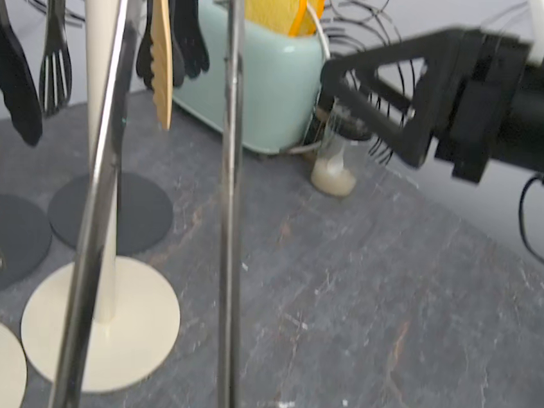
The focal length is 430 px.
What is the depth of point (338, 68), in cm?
25.5
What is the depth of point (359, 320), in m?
0.453
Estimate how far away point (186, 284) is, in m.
0.450
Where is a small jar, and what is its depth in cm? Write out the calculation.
Position in the image: (347, 135)
Edges: (320, 145), (366, 159)
Size in the image = √((366 − 320)² + (159 − 145)²) = 48 px
Real size ≈ 6.4 cm
Distance from the camera = focal length × real size ÷ size in the image = 430 × 6.4 ÷ 48 = 57.3 cm
